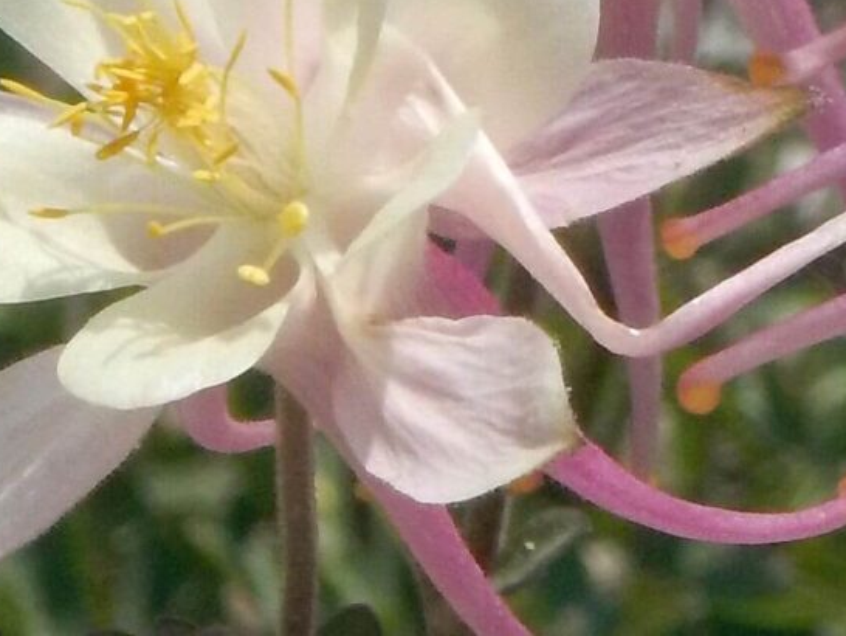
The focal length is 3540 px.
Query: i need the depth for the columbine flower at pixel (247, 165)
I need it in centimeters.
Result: 19.4 cm.
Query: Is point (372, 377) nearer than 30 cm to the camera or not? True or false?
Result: True.
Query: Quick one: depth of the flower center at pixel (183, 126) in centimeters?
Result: 19.2 cm.
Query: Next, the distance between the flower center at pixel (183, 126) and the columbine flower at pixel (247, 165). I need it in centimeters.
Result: 0.5 cm.
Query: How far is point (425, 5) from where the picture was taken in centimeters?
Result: 18.7 cm.
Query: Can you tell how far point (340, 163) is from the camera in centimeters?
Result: 19.0 cm.
